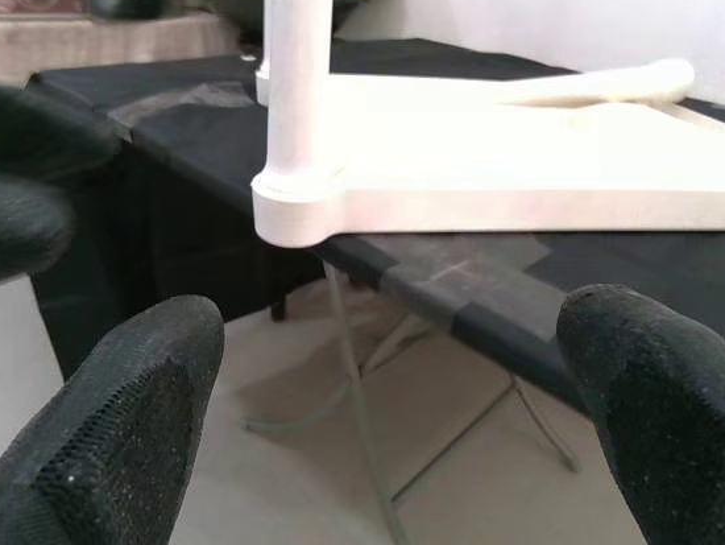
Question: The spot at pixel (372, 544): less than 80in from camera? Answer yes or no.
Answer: yes

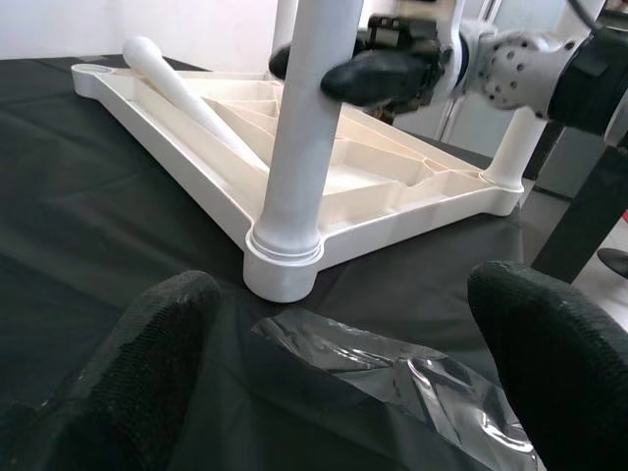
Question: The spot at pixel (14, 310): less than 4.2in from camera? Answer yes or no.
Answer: no

